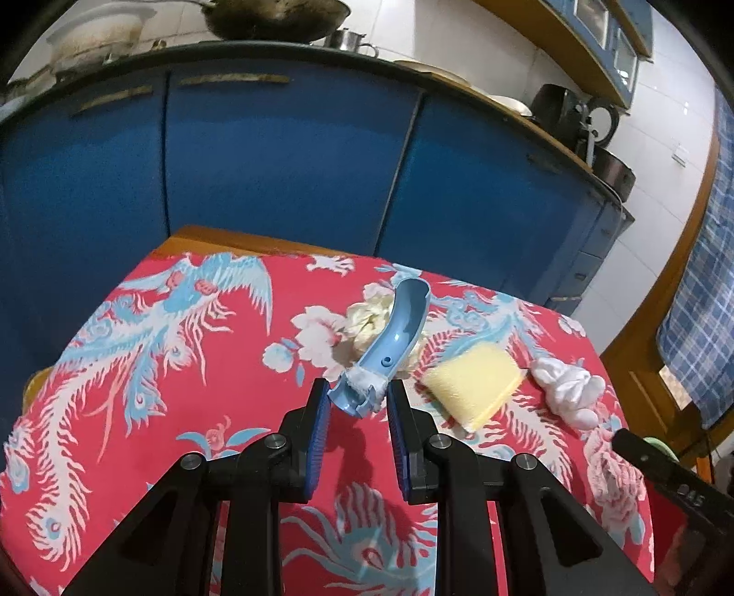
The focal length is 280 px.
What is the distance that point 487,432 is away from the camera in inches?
7.10

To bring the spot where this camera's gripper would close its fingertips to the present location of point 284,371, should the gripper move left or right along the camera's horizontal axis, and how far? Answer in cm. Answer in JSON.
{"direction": "left", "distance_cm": 5.3}

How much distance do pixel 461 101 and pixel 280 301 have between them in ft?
1.473

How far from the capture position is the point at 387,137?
0.390 meters

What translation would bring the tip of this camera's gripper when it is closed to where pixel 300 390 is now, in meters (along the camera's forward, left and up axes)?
(0.048, 0.040, -0.016)

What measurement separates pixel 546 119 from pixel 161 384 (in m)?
1.190

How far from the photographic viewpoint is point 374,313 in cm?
18.6

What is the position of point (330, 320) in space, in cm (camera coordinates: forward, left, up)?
(23.2, 2.5, -0.5)

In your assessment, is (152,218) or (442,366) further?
(152,218)

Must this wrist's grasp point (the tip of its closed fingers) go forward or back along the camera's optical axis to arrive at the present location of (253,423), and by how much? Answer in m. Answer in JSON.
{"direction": "forward", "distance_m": 0.023}

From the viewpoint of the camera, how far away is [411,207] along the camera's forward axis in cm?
50.2

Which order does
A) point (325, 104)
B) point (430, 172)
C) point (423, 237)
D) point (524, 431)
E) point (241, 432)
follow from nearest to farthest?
point (241, 432) → point (524, 431) → point (325, 104) → point (430, 172) → point (423, 237)

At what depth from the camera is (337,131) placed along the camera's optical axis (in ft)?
1.184

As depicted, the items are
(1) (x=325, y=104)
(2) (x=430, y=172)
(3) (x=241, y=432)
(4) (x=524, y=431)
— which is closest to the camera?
(3) (x=241, y=432)

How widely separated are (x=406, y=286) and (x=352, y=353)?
8.7cm

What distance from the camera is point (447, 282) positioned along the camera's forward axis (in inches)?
12.37

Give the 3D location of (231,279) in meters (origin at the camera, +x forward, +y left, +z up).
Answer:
(0.242, 0.120, 0.032)

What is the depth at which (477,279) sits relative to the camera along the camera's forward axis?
72.2 cm

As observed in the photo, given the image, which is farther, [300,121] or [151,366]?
[300,121]

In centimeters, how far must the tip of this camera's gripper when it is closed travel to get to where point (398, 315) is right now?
4.0

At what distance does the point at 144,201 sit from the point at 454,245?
24.28 inches

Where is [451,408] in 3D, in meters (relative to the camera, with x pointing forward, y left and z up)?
(0.176, -0.060, -0.063)

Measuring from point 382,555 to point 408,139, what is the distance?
51.9cm

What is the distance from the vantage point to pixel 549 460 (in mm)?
166

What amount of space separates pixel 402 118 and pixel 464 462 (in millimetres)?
469

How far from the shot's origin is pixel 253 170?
361 millimetres

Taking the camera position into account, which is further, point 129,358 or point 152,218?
point 152,218
